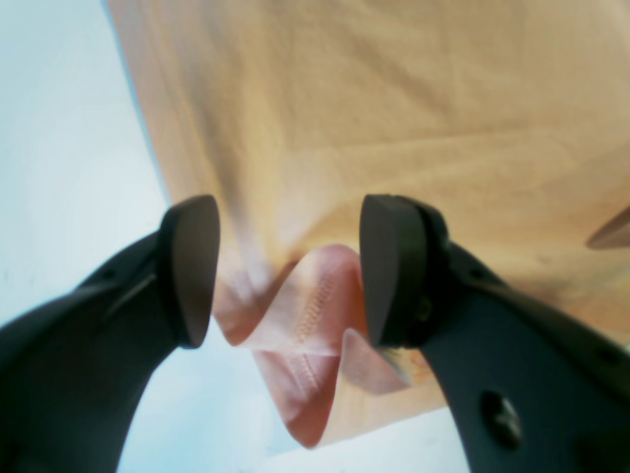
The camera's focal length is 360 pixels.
3D distance between the point at <140, 131> and the T-shirt at <318, 296> (cm) ... 10
the T-shirt at <318, 296> distance from viewpoint (cm) ... 14
the point at <140, 131> range from camera (cm) ... 15
Euclidean distance the point at <534, 106> to the point at <18, 299> (cm) ... 25
nearest pick (the point at <534, 106>, the point at <77, 117>) ... point at <77, 117>
point-to-point distance the point at <622, 50>–the point at <77, 117> (cm) ... 28
deeper of the point at <622, 50> and the point at <27, 40> ... point at <622, 50>
